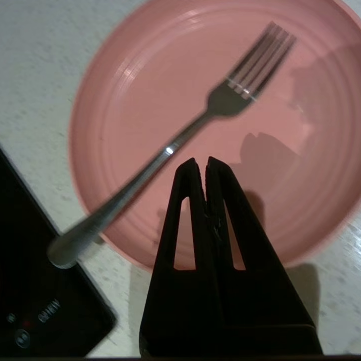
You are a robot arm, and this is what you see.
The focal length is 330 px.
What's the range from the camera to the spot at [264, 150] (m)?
0.197
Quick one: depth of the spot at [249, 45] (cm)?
20.7
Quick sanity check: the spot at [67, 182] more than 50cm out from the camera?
no
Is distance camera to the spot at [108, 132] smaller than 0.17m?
no
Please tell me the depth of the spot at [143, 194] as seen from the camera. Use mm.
217
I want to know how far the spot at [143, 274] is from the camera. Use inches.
8.7
